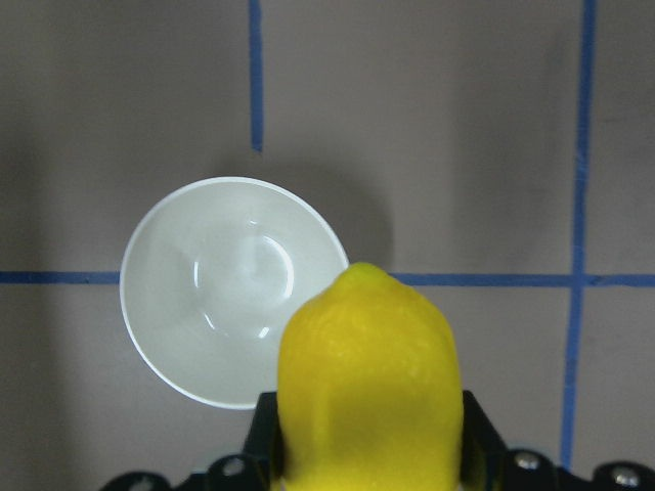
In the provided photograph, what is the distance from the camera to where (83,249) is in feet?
1.228

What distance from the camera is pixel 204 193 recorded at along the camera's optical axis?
305mm

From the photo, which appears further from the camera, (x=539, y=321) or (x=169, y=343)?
(x=539, y=321)

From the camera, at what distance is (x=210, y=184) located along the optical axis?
293mm

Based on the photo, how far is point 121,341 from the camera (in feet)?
1.259

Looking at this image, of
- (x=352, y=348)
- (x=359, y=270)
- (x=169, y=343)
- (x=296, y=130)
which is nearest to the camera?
(x=352, y=348)

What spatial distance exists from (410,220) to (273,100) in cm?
13.7

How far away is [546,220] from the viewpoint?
1.172 ft

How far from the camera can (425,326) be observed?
0.440 ft

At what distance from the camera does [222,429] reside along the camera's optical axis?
0.390 metres

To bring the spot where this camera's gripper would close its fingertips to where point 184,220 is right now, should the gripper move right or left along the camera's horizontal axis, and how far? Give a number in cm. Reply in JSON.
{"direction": "left", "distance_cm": 11.3}

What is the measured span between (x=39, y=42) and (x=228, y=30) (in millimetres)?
145

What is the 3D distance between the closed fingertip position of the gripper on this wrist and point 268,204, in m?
0.198

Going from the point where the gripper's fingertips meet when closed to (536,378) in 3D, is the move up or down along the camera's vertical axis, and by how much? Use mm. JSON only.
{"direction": "down", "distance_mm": 48}

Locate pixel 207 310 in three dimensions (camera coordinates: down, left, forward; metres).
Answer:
(0.053, 0.098, 0.367)

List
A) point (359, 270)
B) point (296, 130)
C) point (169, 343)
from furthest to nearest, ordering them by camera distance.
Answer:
point (296, 130)
point (169, 343)
point (359, 270)

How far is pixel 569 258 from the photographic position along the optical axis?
36.0 cm

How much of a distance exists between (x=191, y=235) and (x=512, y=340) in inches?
10.14

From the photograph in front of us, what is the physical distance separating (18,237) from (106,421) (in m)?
0.166

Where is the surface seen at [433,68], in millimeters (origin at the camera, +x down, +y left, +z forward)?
(-128, -73, 347)

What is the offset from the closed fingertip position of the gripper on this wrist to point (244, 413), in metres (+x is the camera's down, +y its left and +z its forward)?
(0.081, 0.084, 0.229)

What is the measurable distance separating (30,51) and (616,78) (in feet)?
1.432

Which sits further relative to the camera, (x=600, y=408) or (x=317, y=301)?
(x=600, y=408)

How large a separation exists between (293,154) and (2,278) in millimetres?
256

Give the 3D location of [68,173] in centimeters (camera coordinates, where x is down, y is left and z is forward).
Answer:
(-5.4, 20.6, 36.7)

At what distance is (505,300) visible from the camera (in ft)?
1.201

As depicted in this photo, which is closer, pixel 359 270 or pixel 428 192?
pixel 359 270
